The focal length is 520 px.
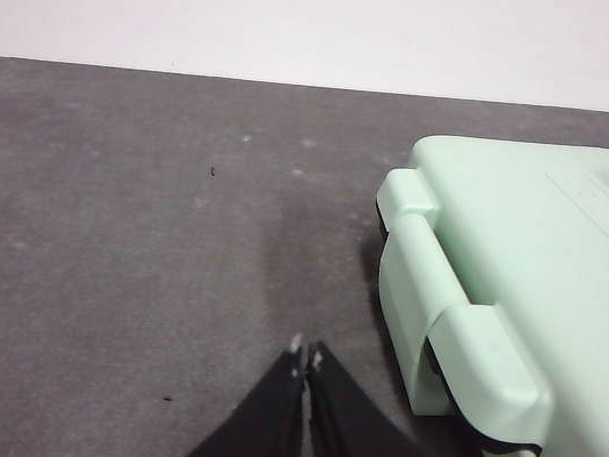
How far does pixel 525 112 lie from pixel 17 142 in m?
0.604

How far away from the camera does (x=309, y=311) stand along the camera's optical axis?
0.313 m

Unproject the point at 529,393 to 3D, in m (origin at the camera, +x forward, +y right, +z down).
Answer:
(0.171, 0.074, 0.055)

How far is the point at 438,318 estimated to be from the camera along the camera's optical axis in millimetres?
214

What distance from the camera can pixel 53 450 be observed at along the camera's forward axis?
21.9 centimetres

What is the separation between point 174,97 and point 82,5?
0.164 meters

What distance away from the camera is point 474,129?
2.035 ft

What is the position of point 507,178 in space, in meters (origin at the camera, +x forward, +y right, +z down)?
(0.296, 0.116, -0.028)

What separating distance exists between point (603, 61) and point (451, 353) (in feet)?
2.273

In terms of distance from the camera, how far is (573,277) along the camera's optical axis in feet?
0.715

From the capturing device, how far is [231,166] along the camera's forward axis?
1.527 feet

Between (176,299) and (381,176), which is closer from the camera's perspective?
(176,299)

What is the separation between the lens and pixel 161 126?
52.3cm

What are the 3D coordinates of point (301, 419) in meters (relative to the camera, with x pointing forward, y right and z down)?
(0.106, -0.001, 0.039)

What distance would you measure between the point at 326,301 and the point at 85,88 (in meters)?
0.424

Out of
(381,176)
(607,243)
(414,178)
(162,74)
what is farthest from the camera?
(162,74)

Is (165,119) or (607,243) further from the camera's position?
(165,119)

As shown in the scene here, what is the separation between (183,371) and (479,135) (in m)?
0.471

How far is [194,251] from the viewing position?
0.349 m

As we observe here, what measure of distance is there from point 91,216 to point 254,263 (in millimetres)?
124

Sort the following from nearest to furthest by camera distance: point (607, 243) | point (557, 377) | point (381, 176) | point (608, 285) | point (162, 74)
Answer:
point (557, 377) → point (608, 285) → point (607, 243) → point (381, 176) → point (162, 74)

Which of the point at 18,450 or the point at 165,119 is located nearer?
the point at 18,450

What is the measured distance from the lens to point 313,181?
1.510ft
